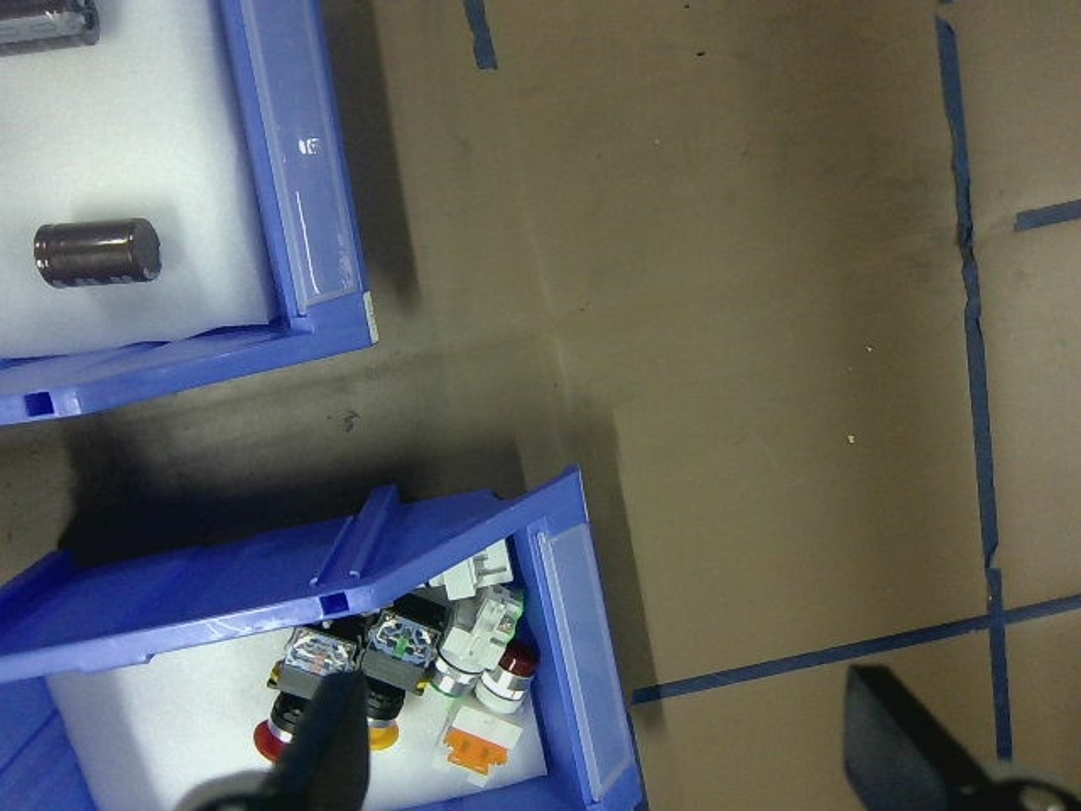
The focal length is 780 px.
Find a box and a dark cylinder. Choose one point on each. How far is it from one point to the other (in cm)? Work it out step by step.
Box: at (73, 617), depth: about 35.1 cm
Dark cylinder: at (114, 252), depth: about 35.8 cm
Gap across the image: about 16.7 cm
Depth gap = 35.8 - 35.1 = 0.7 cm
Straight-line distance = sqrt(gap across the image^2 + depth gap^2) = sqrt(16.7^2 + 0.7^2) = 16.7 cm
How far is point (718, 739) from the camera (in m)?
0.49
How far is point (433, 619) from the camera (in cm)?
40.6
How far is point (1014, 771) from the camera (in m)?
0.50
